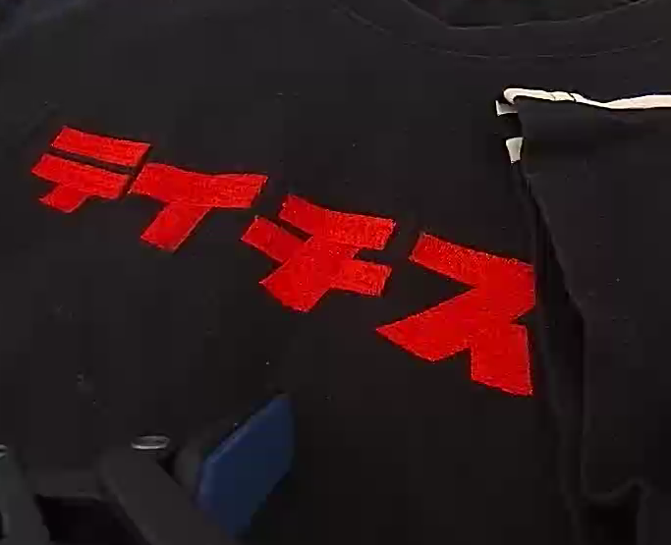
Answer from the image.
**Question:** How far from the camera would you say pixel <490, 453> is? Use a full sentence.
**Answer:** In this image, the depth of pixel <490, 453> is roughly 15.0 cm.

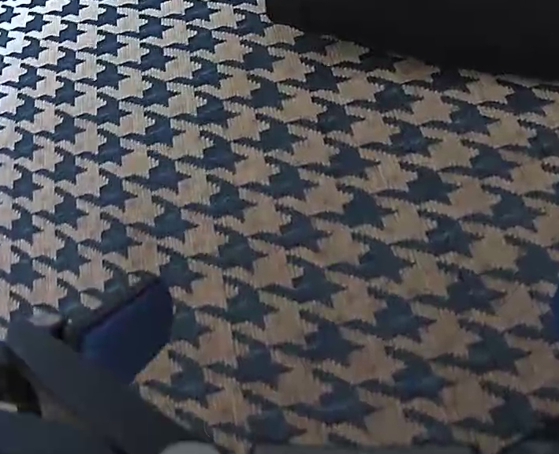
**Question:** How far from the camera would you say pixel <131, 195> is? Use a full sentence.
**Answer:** In this image, the depth of pixel <131, 195> is roughly 24.9 cm.

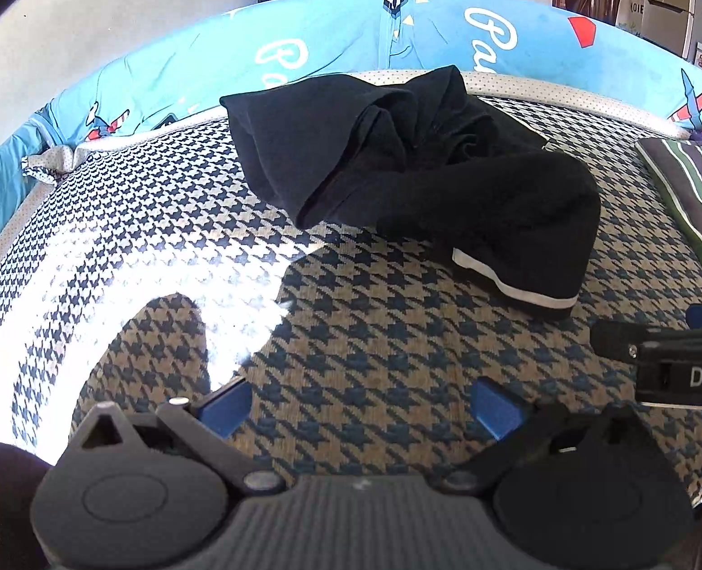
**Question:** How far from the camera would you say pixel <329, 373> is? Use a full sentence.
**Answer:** In this image, the depth of pixel <329, 373> is roughly 19.8 cm.

